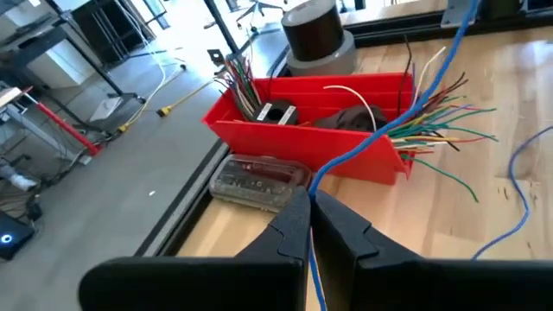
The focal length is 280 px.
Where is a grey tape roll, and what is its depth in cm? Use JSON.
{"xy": [339, 64], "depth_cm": 51.6}
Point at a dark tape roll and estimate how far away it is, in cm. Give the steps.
Position in the image: (315, 35)
Edge pixels: (288, 38), (339, 21)
Size in pixels = sqrt((339 - 288)^2 + (38 - 21)^2) = 54 px
True size: about 9.7 cm
Distance from the camera = focal length * true size / size in pixels = 280 * 9.7 / 54 = 50.3 cm
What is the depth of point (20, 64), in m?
2.240
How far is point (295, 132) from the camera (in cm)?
34.1
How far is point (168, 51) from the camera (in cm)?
384.7
